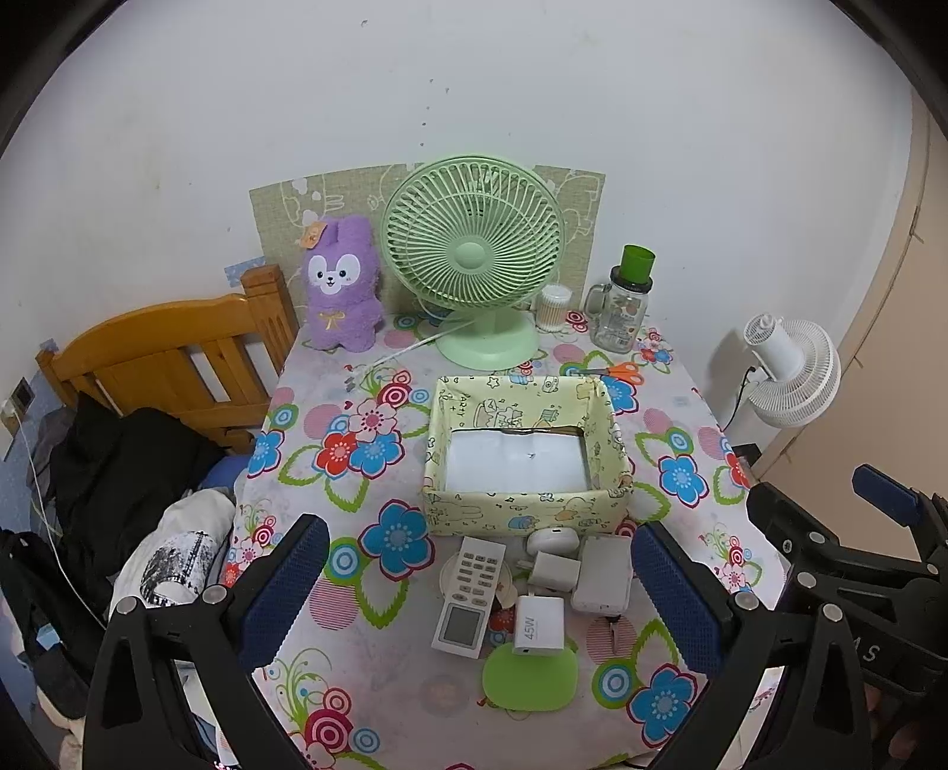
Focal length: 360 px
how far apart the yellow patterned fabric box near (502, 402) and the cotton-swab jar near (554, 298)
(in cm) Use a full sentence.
A string stretched from the yellow patterned fabric box near (502, 402) to the cotton-swab jar near (554, 298) would measure 27 centimeters.

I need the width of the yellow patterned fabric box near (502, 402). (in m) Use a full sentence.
Width-wise, the yellow patterned fabric box near (502, 402) comes in at 0.20 meters.

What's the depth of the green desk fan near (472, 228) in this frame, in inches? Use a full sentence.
In camera coordinates, the green desk fan near (472, 228) has a depth of 14 inches.

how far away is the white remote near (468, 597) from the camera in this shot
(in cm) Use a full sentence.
From where the picture was taken, the white remote near (468, 597) is about 31 centimeters away.

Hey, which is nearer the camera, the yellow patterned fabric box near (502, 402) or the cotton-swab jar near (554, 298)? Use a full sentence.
The nearer to the camera, of the yellow patterned fabric box near (502, 402) and the cotton-swab jar near (554, 298), is the yellow patterned fabric box.

